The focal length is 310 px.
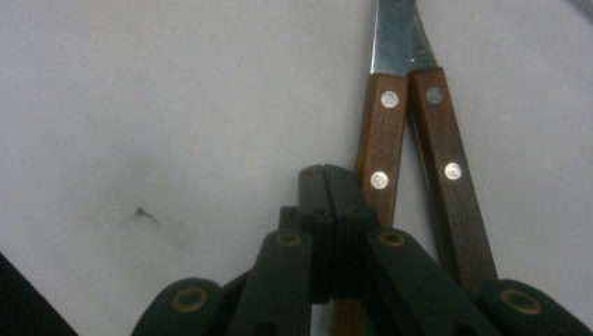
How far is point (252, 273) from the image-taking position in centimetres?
5.8

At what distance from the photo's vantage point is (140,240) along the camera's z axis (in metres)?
0.111

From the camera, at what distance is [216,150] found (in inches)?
4.45

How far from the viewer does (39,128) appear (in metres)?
0.112

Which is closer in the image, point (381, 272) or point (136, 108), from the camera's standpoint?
point (381, 272)

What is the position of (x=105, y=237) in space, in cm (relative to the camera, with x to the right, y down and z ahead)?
(-7.0, 2.5, 11.1)

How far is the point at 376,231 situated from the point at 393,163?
25 mm

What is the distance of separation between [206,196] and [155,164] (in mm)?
22

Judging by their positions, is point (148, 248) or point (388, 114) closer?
point (388, 114)

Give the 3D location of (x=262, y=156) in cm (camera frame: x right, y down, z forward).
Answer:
(-1.3, -0.4, 11.3)

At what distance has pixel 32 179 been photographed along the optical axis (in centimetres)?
11.1

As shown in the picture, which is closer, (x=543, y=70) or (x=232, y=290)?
(x=232, y=290)

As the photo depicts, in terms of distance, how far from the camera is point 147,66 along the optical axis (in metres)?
0.115

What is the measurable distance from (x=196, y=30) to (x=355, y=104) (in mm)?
67

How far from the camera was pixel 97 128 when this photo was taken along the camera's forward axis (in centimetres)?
11.3

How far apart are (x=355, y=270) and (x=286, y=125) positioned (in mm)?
60

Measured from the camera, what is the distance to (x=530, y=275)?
0.112m

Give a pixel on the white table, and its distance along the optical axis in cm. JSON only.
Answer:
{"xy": [175, 105], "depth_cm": 11.4}
